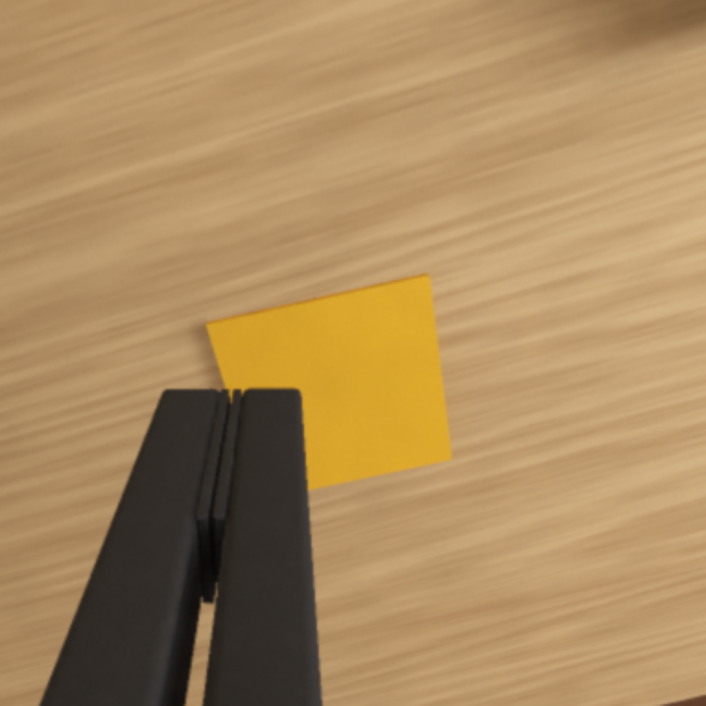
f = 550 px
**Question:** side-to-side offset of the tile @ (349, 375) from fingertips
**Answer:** 1.1 inches to the right.

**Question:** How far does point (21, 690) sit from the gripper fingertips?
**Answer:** 6.5 inches.

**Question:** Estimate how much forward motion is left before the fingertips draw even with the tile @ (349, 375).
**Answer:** 1.6 inches.

